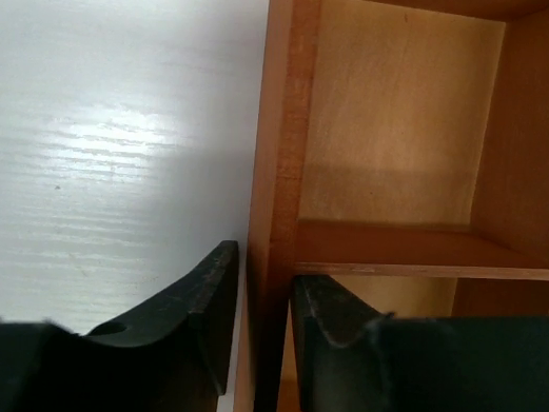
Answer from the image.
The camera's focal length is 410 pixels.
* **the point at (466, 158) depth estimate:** 17.5 cm
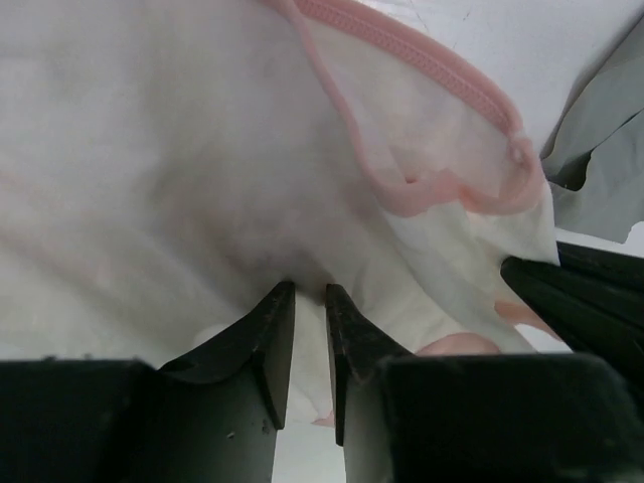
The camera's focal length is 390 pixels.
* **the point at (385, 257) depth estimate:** 15.9 cm
